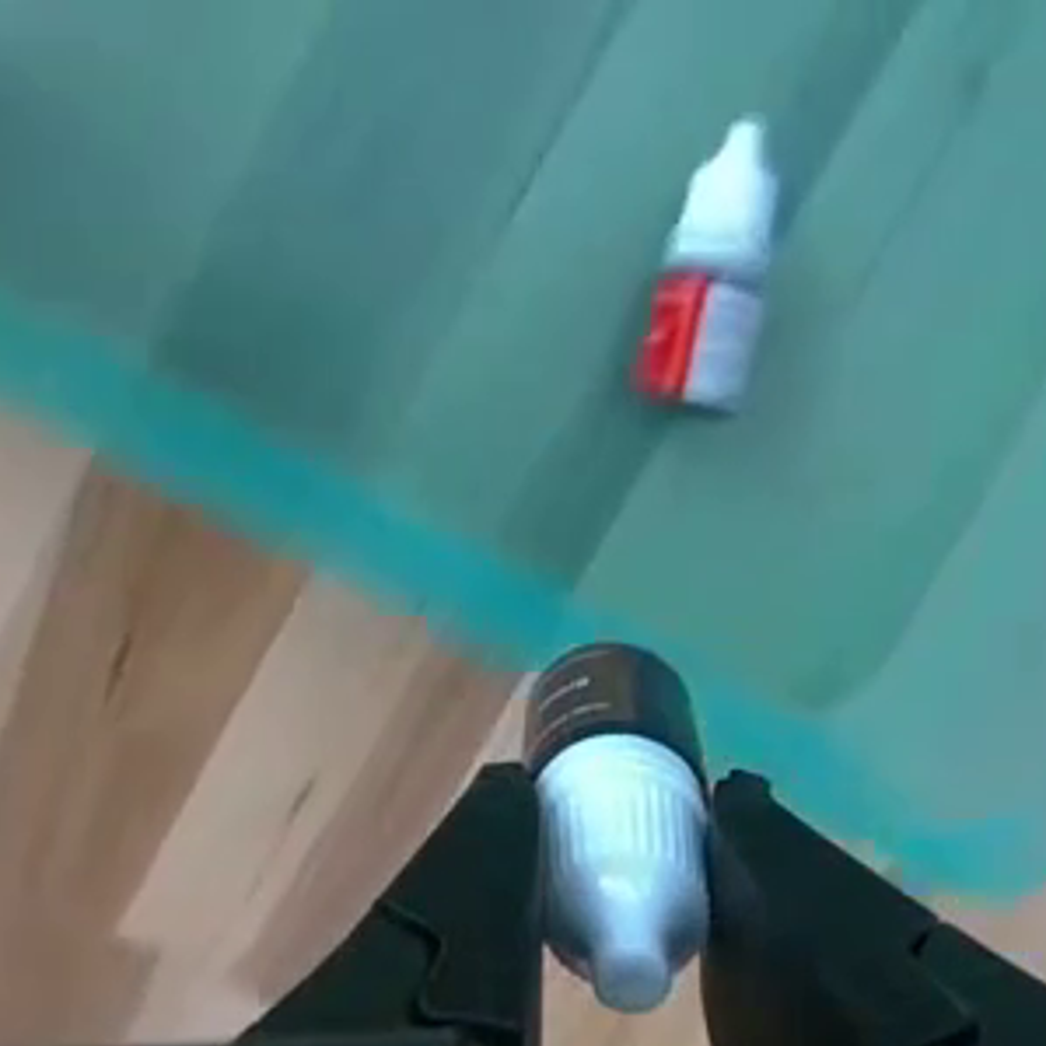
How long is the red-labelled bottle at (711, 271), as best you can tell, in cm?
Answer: 4.9
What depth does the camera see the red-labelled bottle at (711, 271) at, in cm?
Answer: 18.6
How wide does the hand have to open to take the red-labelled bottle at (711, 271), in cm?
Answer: 1.7
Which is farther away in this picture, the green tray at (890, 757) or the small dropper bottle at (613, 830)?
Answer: green tray
